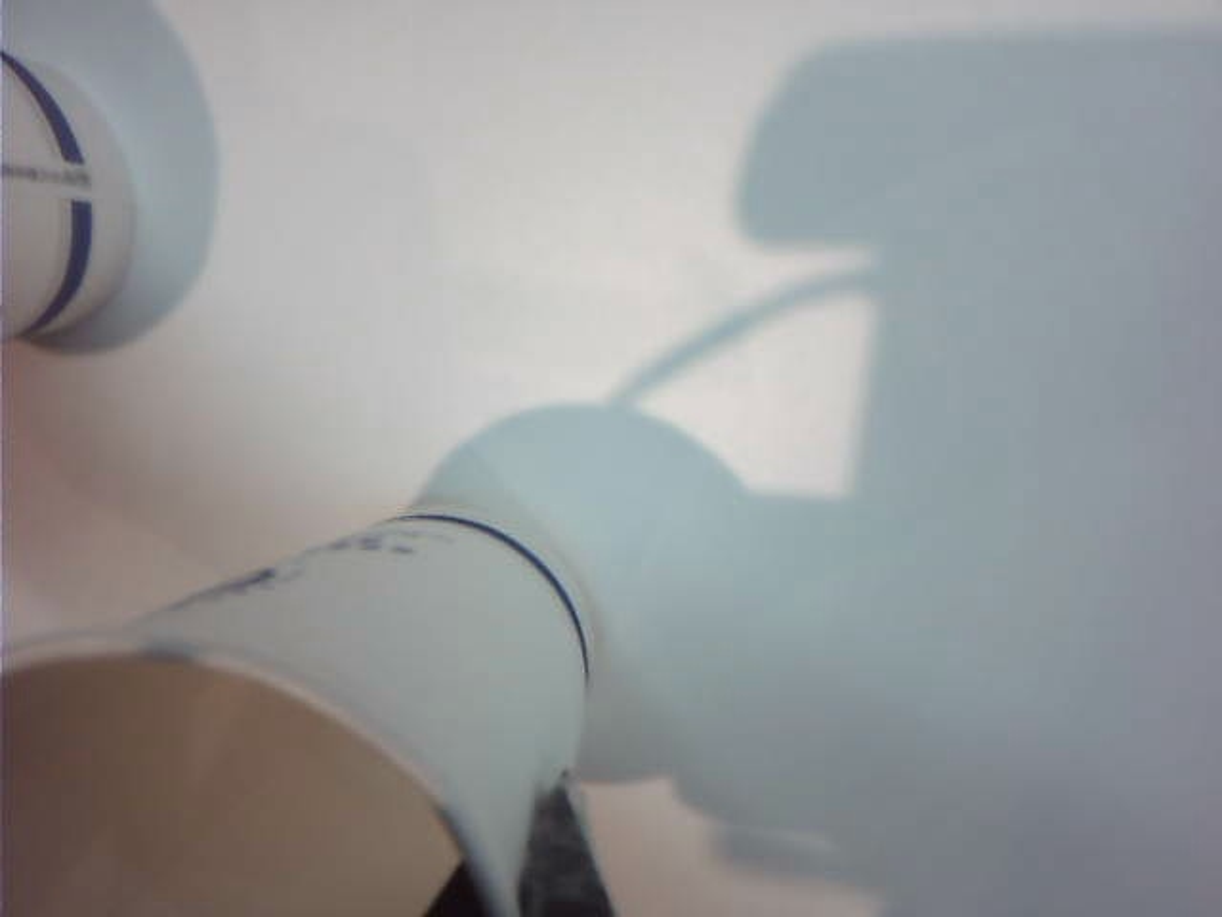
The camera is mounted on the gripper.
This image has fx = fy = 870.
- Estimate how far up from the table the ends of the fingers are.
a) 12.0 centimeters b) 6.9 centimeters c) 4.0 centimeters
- b)
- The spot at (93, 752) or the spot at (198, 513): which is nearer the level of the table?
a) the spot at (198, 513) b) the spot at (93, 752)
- a)
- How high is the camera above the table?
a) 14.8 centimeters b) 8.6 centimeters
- a)
